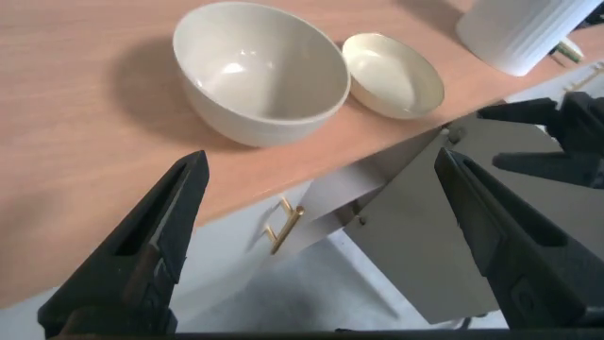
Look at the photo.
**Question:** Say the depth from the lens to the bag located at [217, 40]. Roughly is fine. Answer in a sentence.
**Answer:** I can't tell, because I don't see any bag.

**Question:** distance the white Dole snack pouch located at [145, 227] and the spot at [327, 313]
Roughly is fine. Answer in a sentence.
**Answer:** I can't answer that: there isn't a white Dole snack pouch in the photo.

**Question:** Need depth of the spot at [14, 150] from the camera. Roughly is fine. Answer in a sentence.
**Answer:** It's roughly 22 cm from the lens.

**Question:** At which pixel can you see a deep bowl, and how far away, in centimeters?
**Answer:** [260, 70], 33 cm

